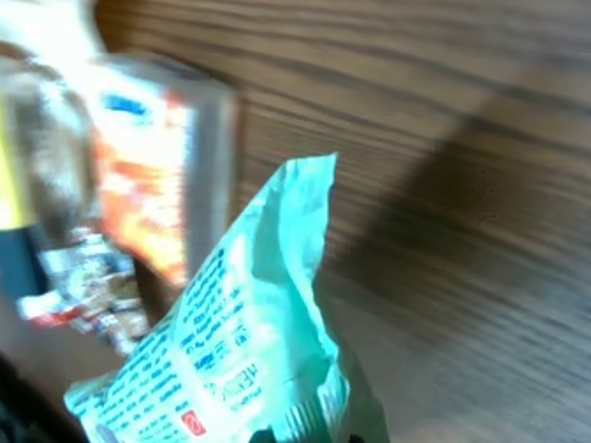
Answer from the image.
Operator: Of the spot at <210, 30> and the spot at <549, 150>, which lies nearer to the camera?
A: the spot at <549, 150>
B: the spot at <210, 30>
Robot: A
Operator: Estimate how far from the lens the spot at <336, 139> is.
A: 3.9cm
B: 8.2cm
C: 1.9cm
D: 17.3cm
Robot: D
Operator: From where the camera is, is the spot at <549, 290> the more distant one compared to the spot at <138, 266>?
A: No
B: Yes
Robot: A
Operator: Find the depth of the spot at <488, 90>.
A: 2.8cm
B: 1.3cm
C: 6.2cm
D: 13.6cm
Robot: D
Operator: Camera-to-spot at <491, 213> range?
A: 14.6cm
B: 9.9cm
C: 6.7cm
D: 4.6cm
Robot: A
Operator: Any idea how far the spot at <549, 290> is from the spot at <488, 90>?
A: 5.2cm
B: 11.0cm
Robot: A
